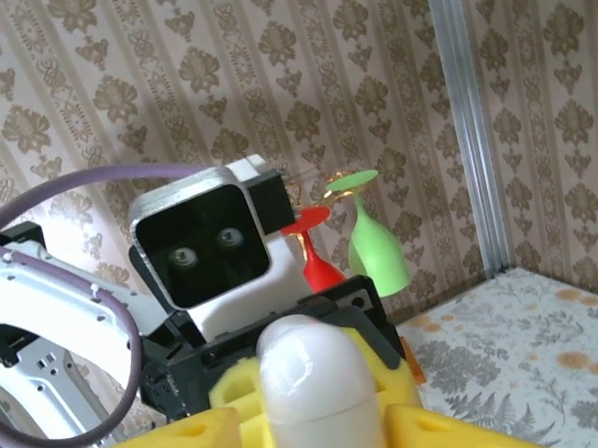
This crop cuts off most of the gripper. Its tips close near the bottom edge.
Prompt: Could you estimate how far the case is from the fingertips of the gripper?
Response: 22 millimetres

